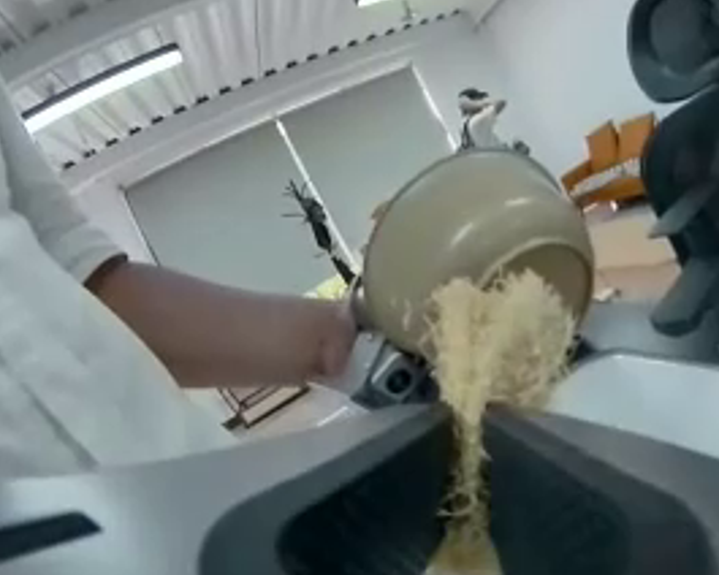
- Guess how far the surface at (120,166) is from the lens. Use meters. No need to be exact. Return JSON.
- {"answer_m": 3.8}
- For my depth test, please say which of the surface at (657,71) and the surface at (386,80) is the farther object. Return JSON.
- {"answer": "surface at (386,80)"}
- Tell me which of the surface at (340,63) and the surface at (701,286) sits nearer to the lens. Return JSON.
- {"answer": "surface at (701,286)"}
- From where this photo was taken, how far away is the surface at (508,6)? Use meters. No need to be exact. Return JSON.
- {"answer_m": 3.6}
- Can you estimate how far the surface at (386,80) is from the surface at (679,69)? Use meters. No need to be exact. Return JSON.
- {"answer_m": 4.1}
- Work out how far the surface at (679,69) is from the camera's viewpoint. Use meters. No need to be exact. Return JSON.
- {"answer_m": 0.4}
